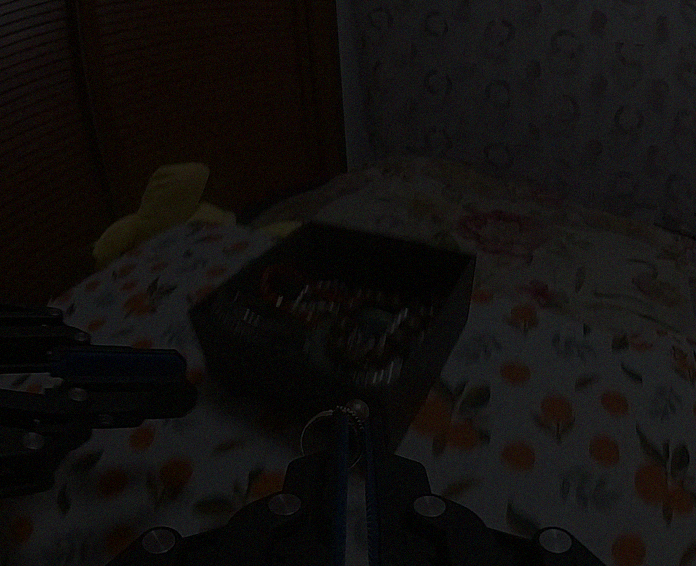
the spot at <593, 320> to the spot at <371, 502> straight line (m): 0.763
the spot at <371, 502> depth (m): 0.077
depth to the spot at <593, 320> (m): 0.677
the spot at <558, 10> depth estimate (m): 1.339
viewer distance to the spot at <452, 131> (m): 1.956
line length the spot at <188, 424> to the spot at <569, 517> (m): 0.216
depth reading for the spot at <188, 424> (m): 0.217
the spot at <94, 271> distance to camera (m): 0.536
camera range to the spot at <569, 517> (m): 0.147
